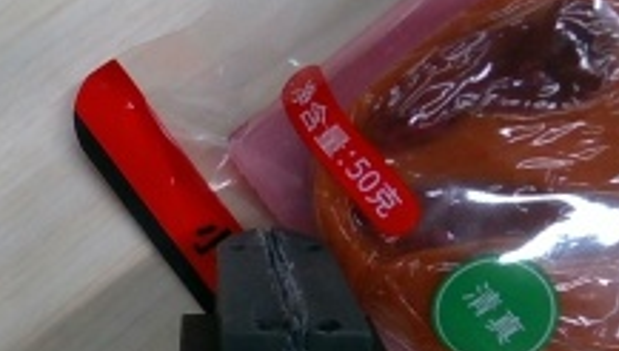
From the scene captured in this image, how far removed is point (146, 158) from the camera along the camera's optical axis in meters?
0.113

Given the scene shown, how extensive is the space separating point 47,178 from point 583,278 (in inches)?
3.46

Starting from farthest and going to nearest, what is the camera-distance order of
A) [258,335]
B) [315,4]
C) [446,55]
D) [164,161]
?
[315,4] > [164,161] > [446,55] > [258,335]

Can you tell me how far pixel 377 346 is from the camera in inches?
3.11

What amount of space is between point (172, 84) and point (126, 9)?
0.018 metres

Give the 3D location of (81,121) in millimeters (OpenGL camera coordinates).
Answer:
(-43, 10, -112)

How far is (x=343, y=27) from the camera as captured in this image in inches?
5.39

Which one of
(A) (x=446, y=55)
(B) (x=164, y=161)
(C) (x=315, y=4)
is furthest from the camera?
(C) (x=315, y=4)

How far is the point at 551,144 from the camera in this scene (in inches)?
3.52

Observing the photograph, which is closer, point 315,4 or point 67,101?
point 67,101

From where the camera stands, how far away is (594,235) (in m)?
0.089

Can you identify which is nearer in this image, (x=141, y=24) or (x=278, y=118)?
(x=278, y=118)

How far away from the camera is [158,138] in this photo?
0.376ft

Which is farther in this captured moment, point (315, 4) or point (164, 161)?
point (315, 4)

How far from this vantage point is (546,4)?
0.093 metres

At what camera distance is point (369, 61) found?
0.318 ft

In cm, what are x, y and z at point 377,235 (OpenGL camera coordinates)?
(0.9, -0.9, -8.9)

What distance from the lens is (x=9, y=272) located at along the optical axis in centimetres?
10.2

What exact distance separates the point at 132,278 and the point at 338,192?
4.3cm

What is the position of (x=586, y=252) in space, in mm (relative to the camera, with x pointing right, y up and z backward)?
(37, -11, -89)

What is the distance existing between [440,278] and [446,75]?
0.028m
